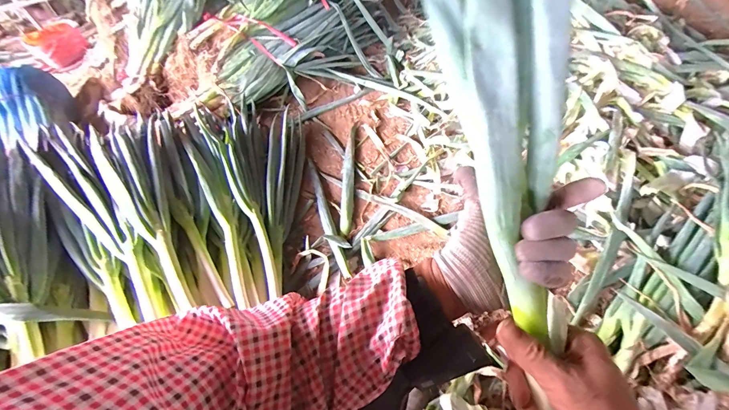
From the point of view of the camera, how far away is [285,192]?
1.02m

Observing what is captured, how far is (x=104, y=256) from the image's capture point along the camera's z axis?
2.551ft

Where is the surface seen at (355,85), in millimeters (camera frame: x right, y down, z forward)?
(-40, -528, 1393)

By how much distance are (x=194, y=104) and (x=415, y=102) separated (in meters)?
0.85

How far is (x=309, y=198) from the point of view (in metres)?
1.03

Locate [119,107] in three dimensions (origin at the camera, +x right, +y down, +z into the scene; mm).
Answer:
(-990, -393, 1276)

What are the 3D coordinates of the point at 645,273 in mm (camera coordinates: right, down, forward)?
(638, 155, 718)

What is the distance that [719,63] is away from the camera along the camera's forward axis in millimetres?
1136

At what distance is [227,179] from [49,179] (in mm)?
473

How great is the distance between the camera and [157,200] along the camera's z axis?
85.3cm

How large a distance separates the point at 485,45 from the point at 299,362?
315 mm

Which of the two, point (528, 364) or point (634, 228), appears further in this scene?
point (634, 228)

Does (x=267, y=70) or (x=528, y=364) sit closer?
(x=528, y=364)

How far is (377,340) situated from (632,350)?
2.182 ft

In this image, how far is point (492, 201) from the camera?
10.12 inches

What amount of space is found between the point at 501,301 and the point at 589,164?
3.009 feet

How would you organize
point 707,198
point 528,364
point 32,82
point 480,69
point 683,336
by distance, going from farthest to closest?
point 32,82, point 707,198, point 683,336, point 480,69, point 528,364

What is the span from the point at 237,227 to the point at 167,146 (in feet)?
1.40

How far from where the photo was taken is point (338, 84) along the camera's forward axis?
1.40m

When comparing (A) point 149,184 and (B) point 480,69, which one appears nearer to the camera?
(B) point 480,69

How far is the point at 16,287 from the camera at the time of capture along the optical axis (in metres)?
0.69

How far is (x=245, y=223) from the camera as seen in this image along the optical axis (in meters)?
0.89

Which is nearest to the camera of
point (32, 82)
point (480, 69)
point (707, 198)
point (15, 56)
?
point (480, 69)
